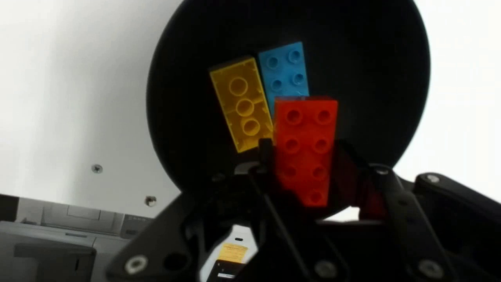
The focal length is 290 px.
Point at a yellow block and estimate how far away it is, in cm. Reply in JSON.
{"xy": [242, 105], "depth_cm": 20.4}
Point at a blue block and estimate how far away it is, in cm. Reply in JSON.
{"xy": [283, 67], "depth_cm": 19.3}
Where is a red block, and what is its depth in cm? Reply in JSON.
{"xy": [305, 145], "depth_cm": 15.5}
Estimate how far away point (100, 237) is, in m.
0.934
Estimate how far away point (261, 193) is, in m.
0.103
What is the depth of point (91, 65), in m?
0.202
